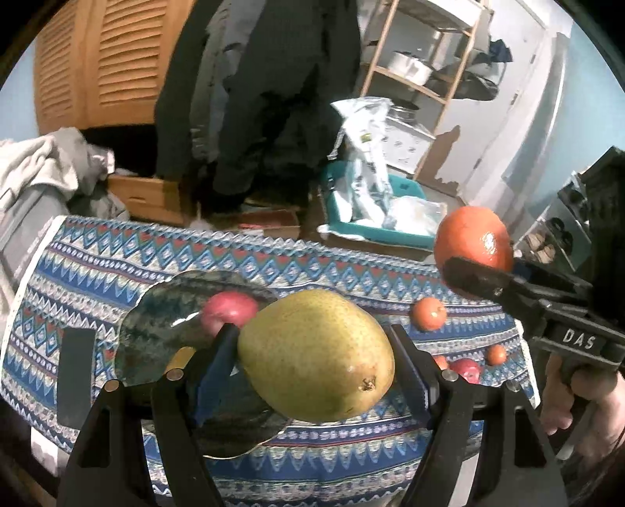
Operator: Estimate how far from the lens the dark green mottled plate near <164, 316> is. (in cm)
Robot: Approx. 28.7 centimetres.
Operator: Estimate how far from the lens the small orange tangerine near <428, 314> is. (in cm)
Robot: Approx. 36.5 centimetres.
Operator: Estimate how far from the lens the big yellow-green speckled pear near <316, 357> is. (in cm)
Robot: Approx. 7.8 centimetres.
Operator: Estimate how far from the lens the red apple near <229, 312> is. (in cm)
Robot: Approx. 26.3 centimetres.
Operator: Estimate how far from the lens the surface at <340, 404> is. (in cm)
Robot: Approx. 7.4 centimetres.
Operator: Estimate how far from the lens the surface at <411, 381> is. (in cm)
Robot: Approx. 7.8 centimetres.
